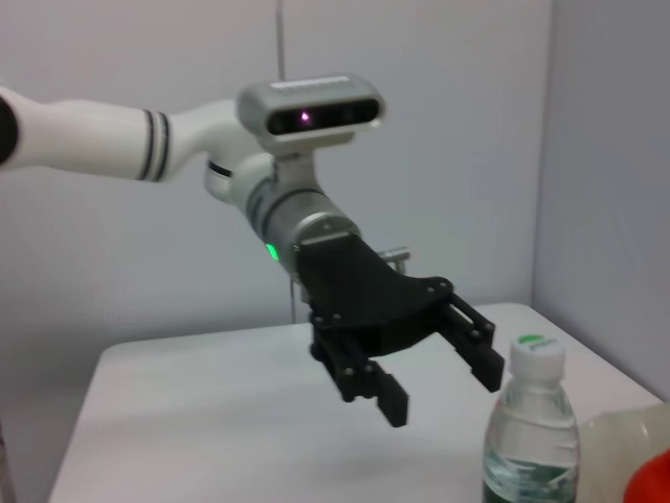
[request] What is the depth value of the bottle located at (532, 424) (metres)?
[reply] 0.387
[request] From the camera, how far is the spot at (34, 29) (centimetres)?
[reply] 72.4
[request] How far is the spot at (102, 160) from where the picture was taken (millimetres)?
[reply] 451
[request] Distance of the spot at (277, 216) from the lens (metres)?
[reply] 0.435
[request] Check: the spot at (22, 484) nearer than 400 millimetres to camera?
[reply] No.
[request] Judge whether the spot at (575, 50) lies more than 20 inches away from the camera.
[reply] Yes.
